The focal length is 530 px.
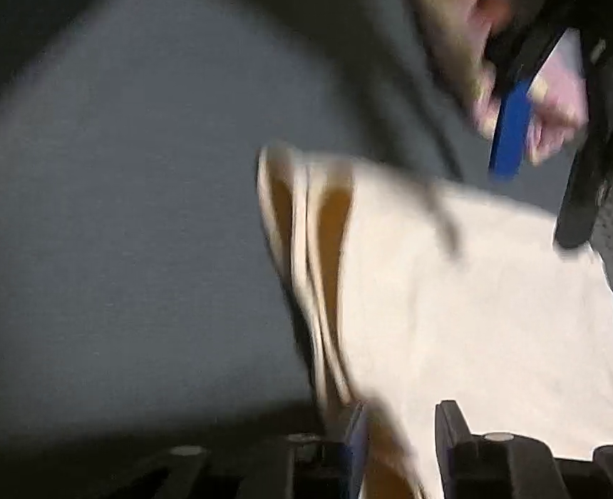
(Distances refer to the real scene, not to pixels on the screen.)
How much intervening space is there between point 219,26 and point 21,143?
119mm

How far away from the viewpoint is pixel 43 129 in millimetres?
141

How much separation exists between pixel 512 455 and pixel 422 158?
0.24 m

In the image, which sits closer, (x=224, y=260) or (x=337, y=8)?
(x=224, y=260)

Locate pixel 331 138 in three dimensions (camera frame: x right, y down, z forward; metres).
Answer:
(0.011, -0.053, 0.249)

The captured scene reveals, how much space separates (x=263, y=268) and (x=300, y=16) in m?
0.16

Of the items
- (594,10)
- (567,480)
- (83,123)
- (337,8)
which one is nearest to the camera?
(567,480)

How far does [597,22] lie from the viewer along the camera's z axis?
0.19 metres

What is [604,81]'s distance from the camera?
18.9 centimetres

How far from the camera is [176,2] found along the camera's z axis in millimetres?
206

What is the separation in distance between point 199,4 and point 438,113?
0.623ft

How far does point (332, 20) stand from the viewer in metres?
0.30

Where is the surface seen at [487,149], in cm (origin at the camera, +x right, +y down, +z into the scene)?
(13.4, -7.7, 37.8)

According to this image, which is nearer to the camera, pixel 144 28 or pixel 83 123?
pixel 83 123

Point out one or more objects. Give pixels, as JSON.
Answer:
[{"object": "cream garment", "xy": [467, 294]}]

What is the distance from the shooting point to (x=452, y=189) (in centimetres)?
30.8

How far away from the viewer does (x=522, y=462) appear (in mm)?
80

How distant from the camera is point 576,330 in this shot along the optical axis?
1.171ft
